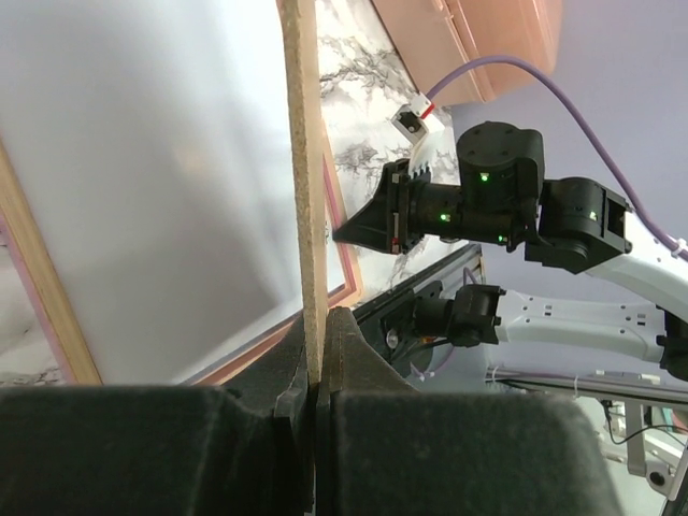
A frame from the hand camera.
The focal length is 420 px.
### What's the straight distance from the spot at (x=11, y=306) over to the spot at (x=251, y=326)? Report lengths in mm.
Best guess: 205 mm.

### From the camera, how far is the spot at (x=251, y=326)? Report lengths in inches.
I'd estimate 17.3 in.

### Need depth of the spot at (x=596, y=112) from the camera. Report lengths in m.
Looks like 0.724 m.

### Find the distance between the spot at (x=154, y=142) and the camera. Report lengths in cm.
Its depth is about 36.3 cm.

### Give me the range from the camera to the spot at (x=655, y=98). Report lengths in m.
Its depth is about 0.672 m.

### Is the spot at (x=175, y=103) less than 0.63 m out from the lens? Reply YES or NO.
YES.

